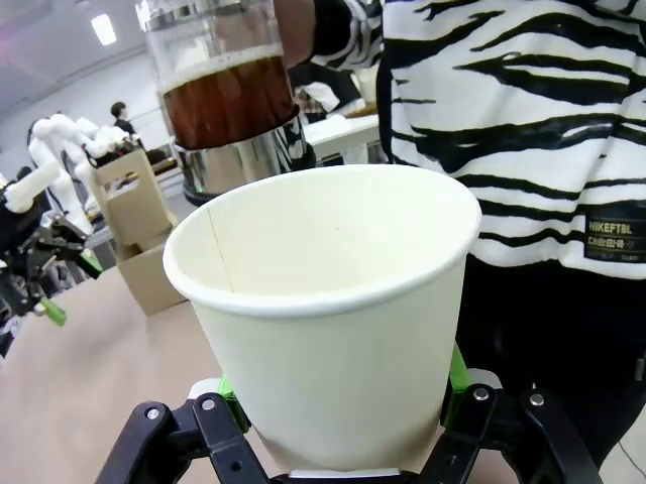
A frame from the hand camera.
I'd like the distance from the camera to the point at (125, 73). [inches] 195.2 inches.
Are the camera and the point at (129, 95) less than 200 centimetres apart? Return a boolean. False
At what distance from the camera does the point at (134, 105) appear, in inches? 204.2 inches.
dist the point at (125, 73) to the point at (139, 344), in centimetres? 621.8 centimetres.
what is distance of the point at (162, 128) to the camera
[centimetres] 549.0 centimetres.
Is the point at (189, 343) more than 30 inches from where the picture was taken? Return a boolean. False
